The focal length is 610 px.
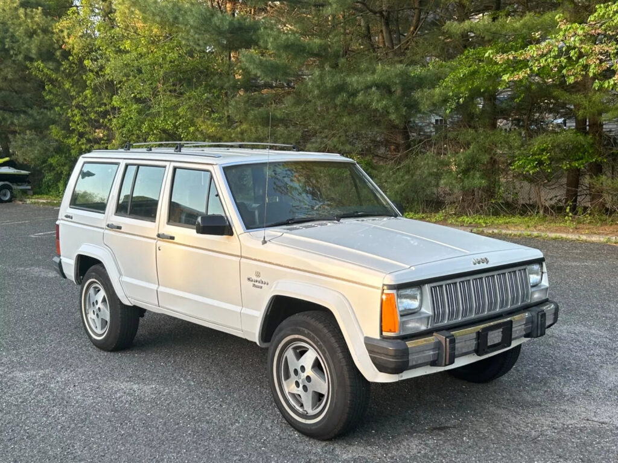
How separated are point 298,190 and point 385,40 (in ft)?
40.0

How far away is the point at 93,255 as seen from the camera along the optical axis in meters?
5.79

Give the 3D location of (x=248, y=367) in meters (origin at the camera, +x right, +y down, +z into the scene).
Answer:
(-0.52, 1.19, 5.33)

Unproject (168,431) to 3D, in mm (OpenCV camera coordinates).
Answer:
(-950, 1347, 4133)

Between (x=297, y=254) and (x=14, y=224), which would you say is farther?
(x=14, y=224)

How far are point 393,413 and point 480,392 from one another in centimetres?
83

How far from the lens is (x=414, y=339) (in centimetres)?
365

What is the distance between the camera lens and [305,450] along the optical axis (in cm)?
385

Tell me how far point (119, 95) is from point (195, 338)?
16.2m

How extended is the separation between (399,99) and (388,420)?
10.5 meters

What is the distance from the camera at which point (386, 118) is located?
595 inches

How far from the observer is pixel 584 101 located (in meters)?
12.4

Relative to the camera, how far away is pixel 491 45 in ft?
42.0

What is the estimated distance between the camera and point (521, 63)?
12047 millimetres

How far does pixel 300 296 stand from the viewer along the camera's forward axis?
13.0 feet

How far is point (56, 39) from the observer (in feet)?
76.0

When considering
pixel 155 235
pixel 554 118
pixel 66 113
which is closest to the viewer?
pixel 155 235

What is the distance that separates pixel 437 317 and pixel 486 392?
135cm

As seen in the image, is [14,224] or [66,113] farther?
[66,113]

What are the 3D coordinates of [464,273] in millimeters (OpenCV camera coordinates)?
(989, 269, 3900)

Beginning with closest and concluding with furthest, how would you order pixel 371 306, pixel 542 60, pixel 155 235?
pixel 371 306, pixel 155 235, pixel 542 60

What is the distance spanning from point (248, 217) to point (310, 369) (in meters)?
1.29
